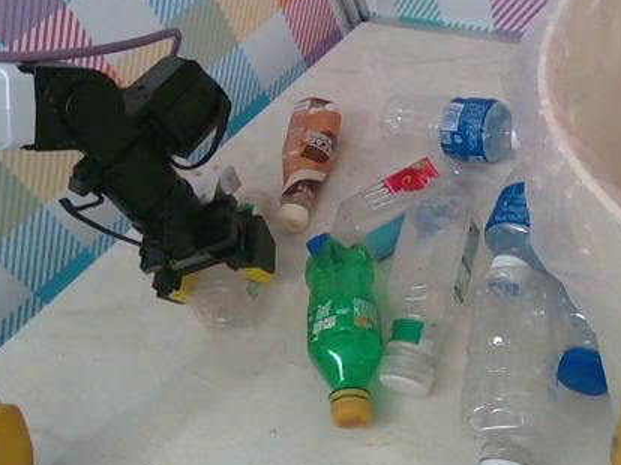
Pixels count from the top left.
Which direction word would mislead someone about where the pale plastic bottle located at (x=513, y=353) is relative to the green bottle located at (x=345, y=345), right or left? Format: JSON
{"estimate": "left"}
Looking through the camera, which side of the green bottle located at (x=345, y=345) does the pale plastic bottle located at (x=513, y=353) not sit on, left or right? Format: JSON
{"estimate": "left"}
